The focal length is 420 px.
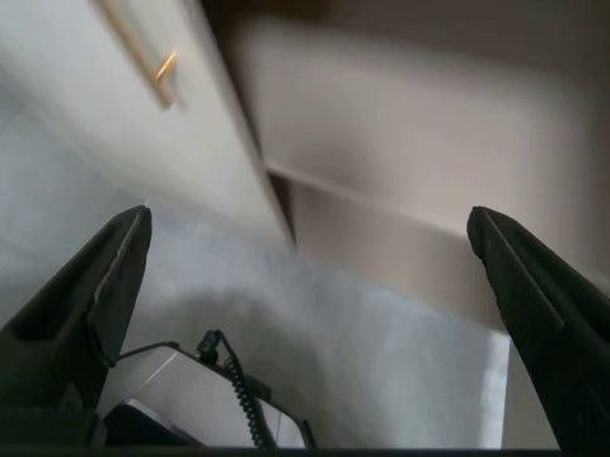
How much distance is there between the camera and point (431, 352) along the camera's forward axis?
0.761 metres

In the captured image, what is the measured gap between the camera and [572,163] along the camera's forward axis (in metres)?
0.457

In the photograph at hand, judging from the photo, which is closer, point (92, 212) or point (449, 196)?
point (449, 196)

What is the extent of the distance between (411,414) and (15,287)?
0.780 metres

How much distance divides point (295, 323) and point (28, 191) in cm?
57.0

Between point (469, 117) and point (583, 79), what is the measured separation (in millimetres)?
132

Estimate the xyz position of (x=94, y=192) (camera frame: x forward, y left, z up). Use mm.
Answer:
(841, 438, 76)

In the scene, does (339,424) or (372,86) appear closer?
(372,86)

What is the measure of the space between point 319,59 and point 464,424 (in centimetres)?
63.3

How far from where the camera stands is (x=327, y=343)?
0.796 metres

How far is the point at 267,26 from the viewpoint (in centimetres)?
57.9

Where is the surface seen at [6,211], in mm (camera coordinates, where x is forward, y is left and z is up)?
(729, 547, 32)

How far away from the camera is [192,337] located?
842 mm

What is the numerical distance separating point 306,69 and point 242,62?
9.5 cm

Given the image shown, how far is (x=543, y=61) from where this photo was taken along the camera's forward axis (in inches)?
19.71

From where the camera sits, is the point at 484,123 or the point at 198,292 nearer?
the point at 484,123

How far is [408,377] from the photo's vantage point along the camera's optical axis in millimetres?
754

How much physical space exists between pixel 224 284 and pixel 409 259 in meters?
0.380

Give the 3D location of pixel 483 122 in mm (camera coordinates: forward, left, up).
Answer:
(490, -205, 123)

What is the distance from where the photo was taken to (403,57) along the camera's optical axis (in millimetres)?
528

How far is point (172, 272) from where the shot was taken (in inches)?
35.19
